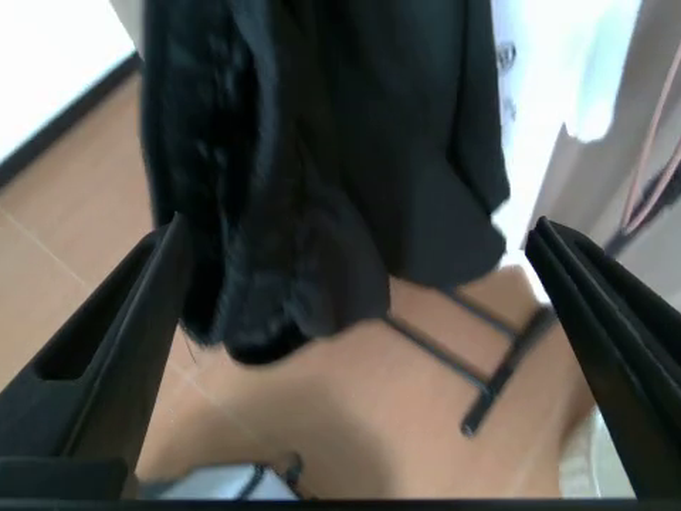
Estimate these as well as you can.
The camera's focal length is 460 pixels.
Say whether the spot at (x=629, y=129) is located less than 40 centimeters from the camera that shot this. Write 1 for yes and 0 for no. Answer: 0
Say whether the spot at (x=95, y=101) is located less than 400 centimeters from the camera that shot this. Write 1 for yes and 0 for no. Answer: 1
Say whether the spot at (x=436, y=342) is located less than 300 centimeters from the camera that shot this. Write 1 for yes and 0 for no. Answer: 1
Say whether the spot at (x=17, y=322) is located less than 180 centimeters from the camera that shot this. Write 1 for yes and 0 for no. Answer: 1
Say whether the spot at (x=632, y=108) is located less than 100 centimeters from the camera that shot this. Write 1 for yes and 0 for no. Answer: 1
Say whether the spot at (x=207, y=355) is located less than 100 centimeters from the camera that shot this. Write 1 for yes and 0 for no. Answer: 0
